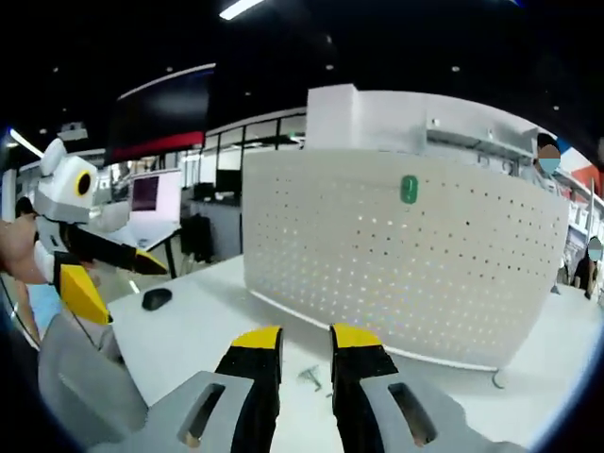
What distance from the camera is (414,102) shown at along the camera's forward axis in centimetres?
200.3

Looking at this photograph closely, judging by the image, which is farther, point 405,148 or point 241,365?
point 405,148

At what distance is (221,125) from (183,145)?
15.930ft

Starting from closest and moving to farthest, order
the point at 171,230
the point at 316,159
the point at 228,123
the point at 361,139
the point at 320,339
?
the point at 316,159 < the point at 320,339 < the point at 171,230 < the point at 361,139 < the point at 228,123

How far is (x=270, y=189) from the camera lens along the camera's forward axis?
420mm

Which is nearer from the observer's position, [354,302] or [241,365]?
[241,365]

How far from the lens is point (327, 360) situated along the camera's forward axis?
322 mm

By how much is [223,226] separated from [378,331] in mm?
2350

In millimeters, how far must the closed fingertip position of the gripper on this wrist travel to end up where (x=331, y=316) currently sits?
302

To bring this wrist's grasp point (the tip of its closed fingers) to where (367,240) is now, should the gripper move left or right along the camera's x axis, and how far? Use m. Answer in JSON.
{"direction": "right", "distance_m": 0.094}

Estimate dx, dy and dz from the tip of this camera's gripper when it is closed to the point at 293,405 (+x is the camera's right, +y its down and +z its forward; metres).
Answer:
(-0.029, 0.207, 0.094)

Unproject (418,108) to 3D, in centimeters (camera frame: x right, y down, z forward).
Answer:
(153.3, -171.0, 200.1)

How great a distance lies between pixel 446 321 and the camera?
0.268 meters

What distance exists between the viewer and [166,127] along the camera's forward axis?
0.525m

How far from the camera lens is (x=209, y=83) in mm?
495

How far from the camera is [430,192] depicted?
257 millimetres

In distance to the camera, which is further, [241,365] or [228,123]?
[228,123]

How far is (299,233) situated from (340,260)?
9.8 cm

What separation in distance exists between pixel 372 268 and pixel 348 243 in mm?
61

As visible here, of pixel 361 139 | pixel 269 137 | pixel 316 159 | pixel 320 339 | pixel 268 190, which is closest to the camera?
pixel 316 159

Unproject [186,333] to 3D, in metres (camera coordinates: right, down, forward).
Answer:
(-0.256, 0.214, 0.335)

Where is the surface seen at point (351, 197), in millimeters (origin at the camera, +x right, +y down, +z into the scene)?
(78, -61, 329)

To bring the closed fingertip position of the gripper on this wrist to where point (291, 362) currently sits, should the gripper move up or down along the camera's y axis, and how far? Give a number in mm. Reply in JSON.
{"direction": "down", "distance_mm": 181}

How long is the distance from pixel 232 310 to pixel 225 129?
527.2 centimetres

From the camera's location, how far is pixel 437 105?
1.837 m

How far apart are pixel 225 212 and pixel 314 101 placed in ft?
6.739

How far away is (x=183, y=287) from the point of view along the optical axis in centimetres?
50.5
